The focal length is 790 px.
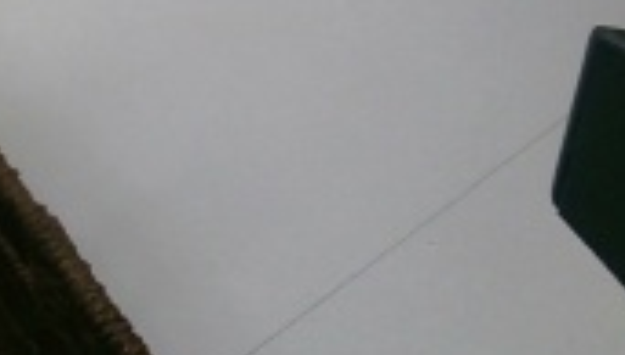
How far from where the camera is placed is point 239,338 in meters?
0.30

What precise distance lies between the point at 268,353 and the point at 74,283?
13.6 cm

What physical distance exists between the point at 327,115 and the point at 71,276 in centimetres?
21.0

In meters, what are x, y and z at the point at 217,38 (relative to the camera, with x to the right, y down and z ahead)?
(-0.047, -0.069, 0.386)

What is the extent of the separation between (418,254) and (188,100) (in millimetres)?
121

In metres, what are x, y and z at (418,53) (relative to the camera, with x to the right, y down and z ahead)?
(0.050, -0.062, 0.404)

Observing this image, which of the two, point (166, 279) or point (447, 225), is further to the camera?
point (447, 225)

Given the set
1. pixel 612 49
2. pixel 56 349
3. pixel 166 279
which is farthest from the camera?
pixel 166 279

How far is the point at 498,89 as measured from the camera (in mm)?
400

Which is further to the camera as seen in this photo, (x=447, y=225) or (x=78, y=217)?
(x=447, y=225)

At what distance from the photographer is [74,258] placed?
17.9cm

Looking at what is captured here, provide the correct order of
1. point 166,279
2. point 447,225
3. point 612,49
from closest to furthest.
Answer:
point 612,49 → point 166,279 → point 447,225

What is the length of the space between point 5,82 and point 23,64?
0.046 ft

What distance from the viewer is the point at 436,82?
0.39m

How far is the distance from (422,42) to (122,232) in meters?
0.18

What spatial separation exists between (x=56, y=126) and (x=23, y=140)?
0.053ft

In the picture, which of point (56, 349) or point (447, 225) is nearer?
point (56, 349)

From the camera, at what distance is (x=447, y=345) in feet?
1.04

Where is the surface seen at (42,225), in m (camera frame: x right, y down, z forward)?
(-0.064, 0.012, 0.181)

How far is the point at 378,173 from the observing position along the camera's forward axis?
357 millimetres

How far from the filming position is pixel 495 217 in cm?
35.6

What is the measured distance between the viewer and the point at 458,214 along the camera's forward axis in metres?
0.35

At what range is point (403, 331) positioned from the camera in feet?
1.04
